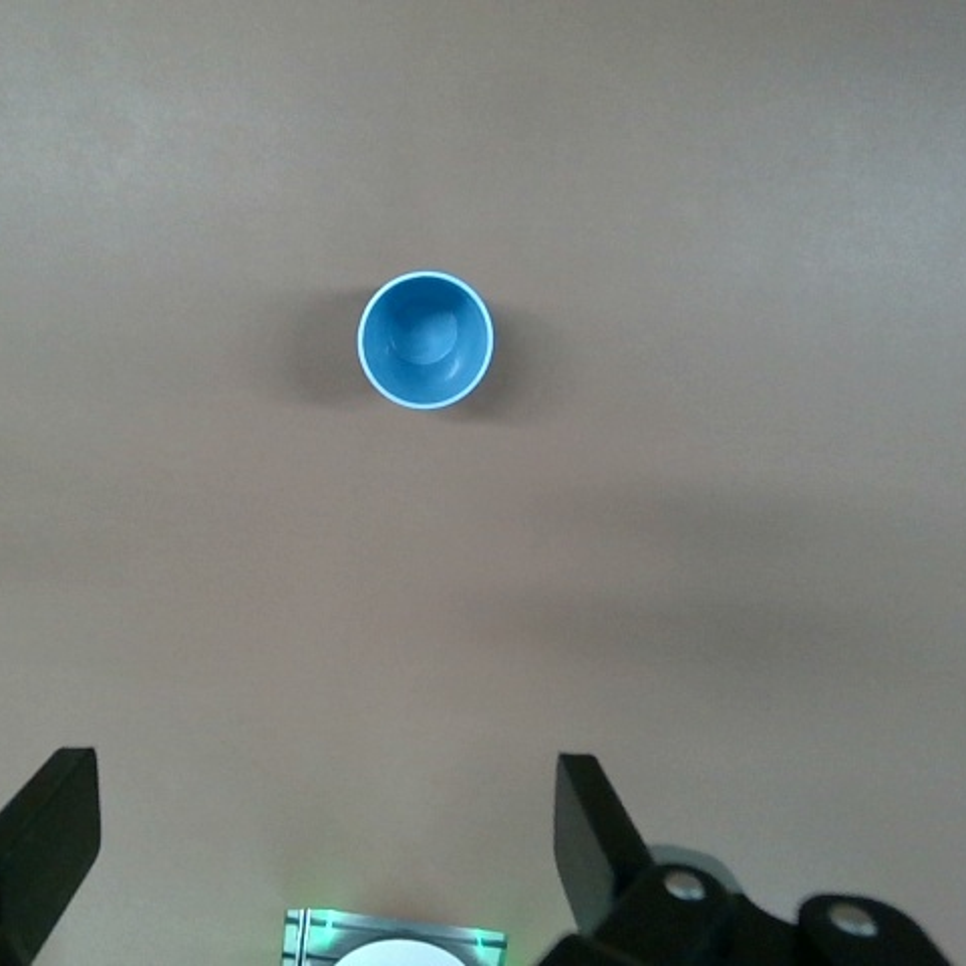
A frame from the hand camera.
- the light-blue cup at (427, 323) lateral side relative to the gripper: right
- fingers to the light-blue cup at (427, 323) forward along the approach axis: 40.5 centimeters
